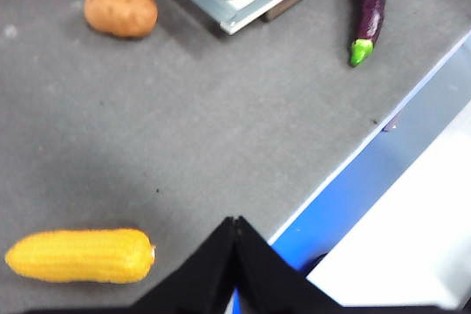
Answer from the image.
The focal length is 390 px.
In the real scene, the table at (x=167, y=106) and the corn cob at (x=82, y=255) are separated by 7.8 inches, point to point.
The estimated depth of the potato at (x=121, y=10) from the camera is 18.9 inches.
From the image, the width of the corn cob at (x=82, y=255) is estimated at 1.8 inches.
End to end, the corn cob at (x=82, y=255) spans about 5.3 inches.
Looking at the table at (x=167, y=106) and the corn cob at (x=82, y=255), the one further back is the table.
